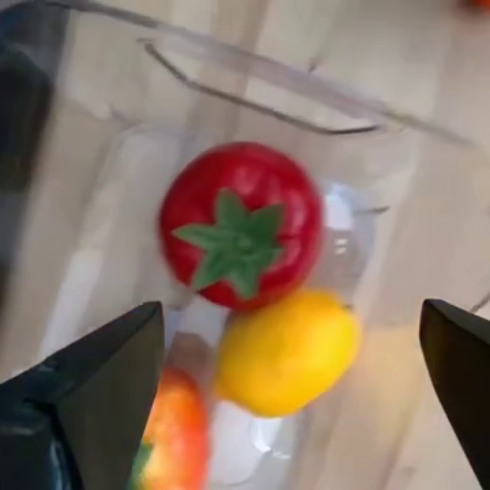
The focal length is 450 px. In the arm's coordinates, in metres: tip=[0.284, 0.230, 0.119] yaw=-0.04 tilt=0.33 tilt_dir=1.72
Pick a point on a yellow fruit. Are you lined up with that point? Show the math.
Yellow fruit: pixel (285, 350)
Going straight down, the gripper lands at: (290, 288)
Gap right in the picture: about -0.002 m
Gap up in the picture: about -0.027 m
Picture right, in the arm's axes = (cos(yaw), sin(yaw)) = (cos(-0.04), sin(-0.04)) = (0.999, -0.040)
Picture up, in the arm's axes = (-sin(yaw), cos(yaw)) = (0.040, 0.999)
Move = gap right * picture right + gap up * picture up = -0.002 * (0.999, -0.040) + (-0.027) * (0.040, 0.999) = (-0.003, -0.027) m
Target = tip + move = (0.284, 0.230) + (-0.003, -0.027) = (0.281, 0.203) m
Distance to move = sqrt((-0.003)^2 + (-0.027)^2) = 0.027 m
Lined up (within 0.02 m)? 0.027 >= 0.02, so no
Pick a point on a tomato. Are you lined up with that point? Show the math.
Tomato: pixel (240, 223)
Going straight down, the gripper lands at: (290, 288)
Gap right in the picture: about -0.018 m
Gap up in the picture: about 0.024 m
Picture right, in the arm's axes = (cos(yaw), sin(yaw)) = (cos(-0.04), sin(-0.04)) = (0.999, -0.040)
Picture up, in the arm's axes = (-sin(yaw), cos(yaw)) = (0.040, 0.999)
Move = gap right * picture right + gap up * picture up = -0.018 * (0.999, -0.040) + 0.024 * (0.040, 0.999) = (-0.017, 0.025) m
Target = tip + move = (0.284, 0.230) + (-0.017, 0.025) = (0.267, 0.255) m
Distance to move = sqrt((-0.017)^2 + 0.025^2) = 0.030 m
Lined up (within 0.02 m)? 0.030 >= 0.02, so no
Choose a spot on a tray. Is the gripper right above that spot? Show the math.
Tray: pixel (456, 162)
Going straight down, the gripper lands at: (290, 288)
Gap right in the picture: about 0.087 m
Gap up in the picture: about 0.058 m
Picture right, in the arm's axes = (cos(yaw), sin(yaw)) = (cos(-0.04), sin(-0.04)) = (0.999, -0.040)
Picture up, in the arm's axes = (-sin(yaw), cos(yaw)) = (0.040, 0.999)
Move = gap right * picture right + gap up * picture up = 0.087 * (0.999, -0.040) + 0.058 * (0.040, 0.999) = (0.089, 0.054) m
Target = tip + move = (0.284, 0.230) + (0.089, 0.054) = (0.373, 0.284) m
Distance to move = sqrt(0.089^2 + 0.054^2) = 0.104 m
Lined up (within 0.02 m)? 0.104 >= 0.02, so no
